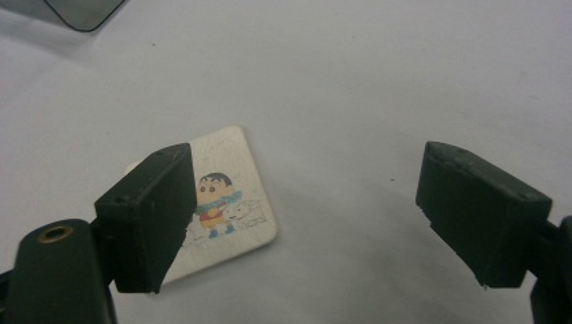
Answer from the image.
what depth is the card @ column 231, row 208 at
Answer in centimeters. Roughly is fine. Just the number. 12
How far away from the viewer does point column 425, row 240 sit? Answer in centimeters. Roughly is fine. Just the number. 11
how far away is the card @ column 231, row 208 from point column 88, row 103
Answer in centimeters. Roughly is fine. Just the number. 11
